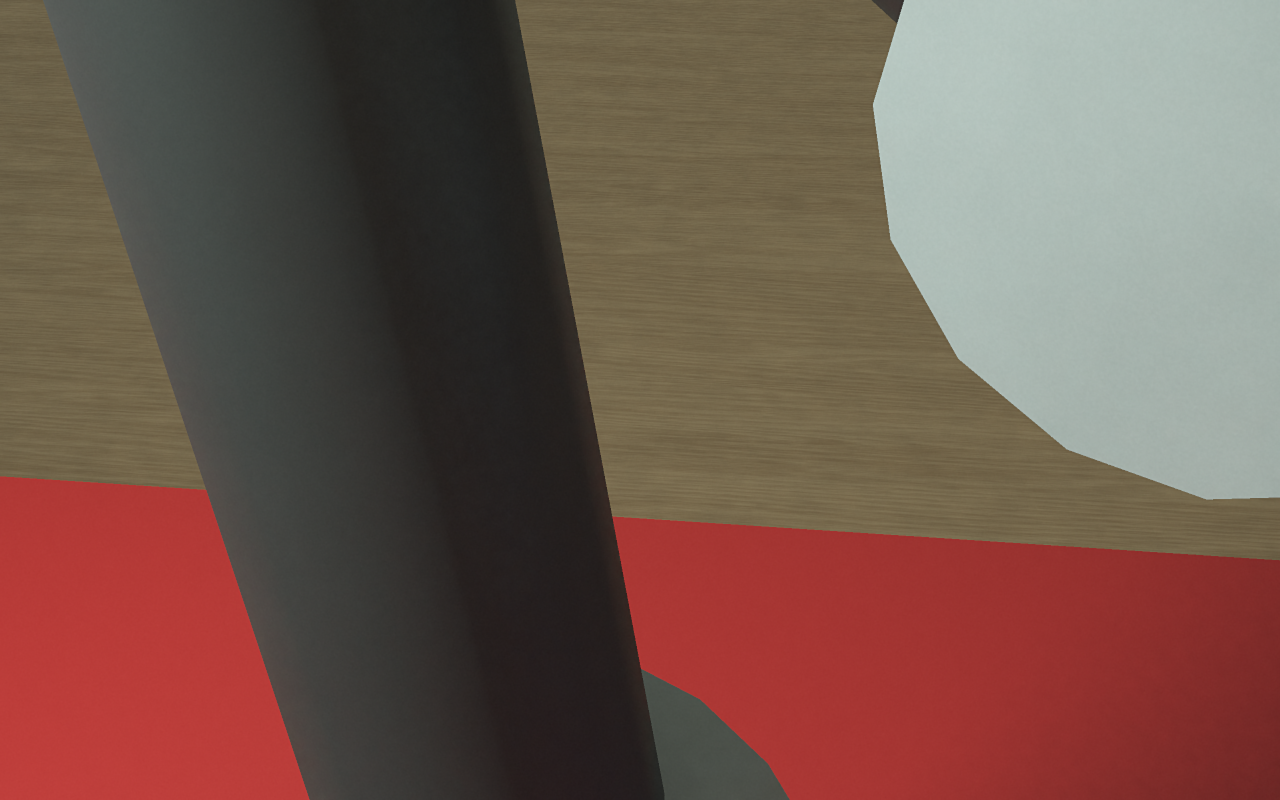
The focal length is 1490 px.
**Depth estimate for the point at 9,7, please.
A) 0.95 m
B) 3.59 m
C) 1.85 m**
B

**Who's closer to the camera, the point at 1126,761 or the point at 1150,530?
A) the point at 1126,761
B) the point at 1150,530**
A

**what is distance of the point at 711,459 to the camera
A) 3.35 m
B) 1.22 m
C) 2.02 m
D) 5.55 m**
C

